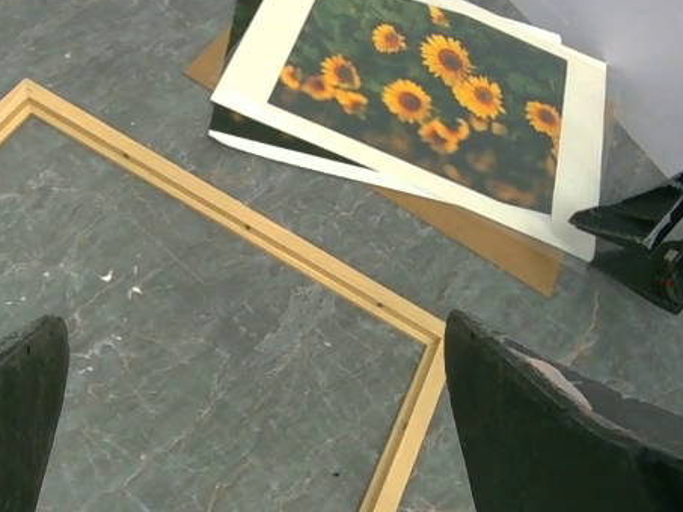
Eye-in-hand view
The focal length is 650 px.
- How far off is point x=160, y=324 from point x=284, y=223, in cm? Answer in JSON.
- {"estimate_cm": 14.5}
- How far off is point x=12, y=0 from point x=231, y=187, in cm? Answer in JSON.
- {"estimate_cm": 28.7}
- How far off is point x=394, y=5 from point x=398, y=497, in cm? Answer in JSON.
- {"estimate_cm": 54.0}
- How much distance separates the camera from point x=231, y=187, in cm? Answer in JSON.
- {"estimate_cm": 57.1}
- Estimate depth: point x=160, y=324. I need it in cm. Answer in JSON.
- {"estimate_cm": 49.2}
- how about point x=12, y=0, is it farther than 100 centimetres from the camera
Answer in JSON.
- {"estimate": false}
